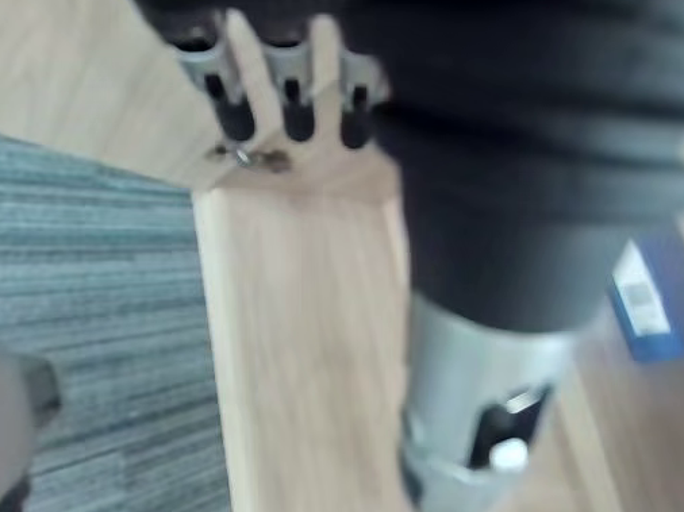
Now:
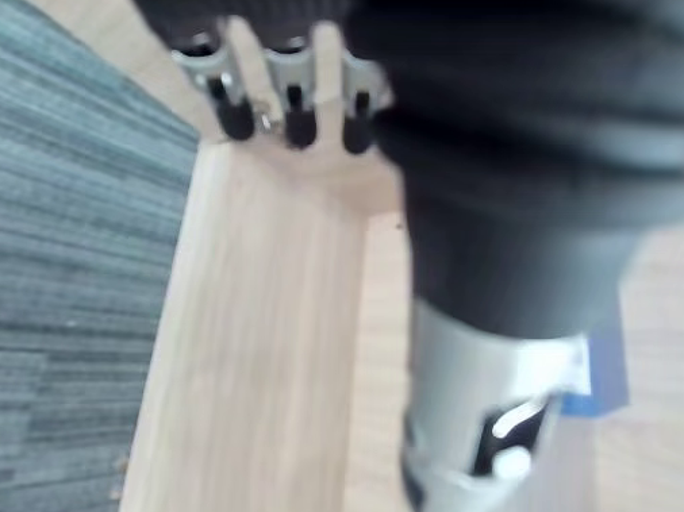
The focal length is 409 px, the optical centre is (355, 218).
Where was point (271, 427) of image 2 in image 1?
[357, 443]
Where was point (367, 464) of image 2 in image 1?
hidden
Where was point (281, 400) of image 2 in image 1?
[358, 413]
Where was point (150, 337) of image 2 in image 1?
[212, 398]
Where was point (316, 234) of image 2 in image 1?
[336, 241]
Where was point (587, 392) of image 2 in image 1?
[664, 328]
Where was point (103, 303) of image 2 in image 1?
[156, 383]
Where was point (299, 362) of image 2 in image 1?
[363, 371]
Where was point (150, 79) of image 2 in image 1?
[118, 156]
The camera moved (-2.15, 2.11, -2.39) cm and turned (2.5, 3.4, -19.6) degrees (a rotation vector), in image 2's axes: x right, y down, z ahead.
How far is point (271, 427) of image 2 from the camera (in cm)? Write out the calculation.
Same point in image 1: (357, 443)
Lens distortion: small
Corrected for the turn = (357, 443) rotated by (-2.5, -3.4, 19.6) degrees = (252, 451)
Parallax in y = 451 - 427 = 24 px
Pixels from centre = 451 - 218 = 233 px
Depth = (focal length * move down - pixels from centre * move ahead) / parallax = (409 * 2.11 - 233 * (-2.39)) / 24 = (862.99 - (-556.87)) / 24 = 1419.86 / 24 = 59.2 cm
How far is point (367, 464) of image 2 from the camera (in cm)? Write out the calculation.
Same point in image 1: hidden, so can't triangulate
Depth by eye: about 68.4 cm
